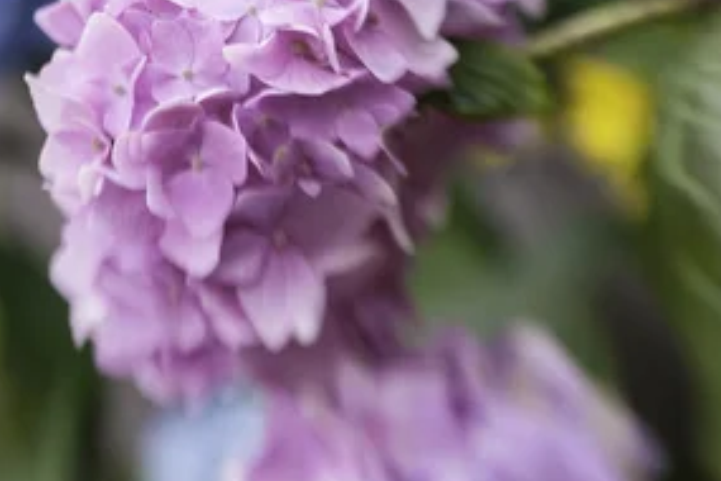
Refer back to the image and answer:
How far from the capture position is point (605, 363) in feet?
1.05

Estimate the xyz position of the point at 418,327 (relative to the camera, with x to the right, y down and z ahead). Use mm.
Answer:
(9, 13, 212)

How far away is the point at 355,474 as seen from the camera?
0.22 m

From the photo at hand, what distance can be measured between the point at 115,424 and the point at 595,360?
7.2 inches

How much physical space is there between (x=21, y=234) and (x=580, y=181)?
0.56 feet

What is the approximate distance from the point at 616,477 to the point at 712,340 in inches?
1.6

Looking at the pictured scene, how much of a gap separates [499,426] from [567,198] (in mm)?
205

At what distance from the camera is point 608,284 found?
1.41ft

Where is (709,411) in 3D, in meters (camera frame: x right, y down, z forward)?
(0.08, 0.04, 0.32)

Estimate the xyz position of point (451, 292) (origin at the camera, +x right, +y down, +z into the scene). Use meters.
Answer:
(0.02, 0.01, 0.26)

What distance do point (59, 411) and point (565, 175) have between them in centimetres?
17

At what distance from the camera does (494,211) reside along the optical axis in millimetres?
415

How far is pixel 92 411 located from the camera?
37cm

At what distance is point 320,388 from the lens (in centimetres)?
20

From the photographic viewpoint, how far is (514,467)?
23 centimetres

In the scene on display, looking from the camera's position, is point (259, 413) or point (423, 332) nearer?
point (423, 332)

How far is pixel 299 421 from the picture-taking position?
0.22 meters

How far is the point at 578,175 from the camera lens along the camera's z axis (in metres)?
0.43

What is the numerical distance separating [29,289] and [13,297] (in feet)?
0.04
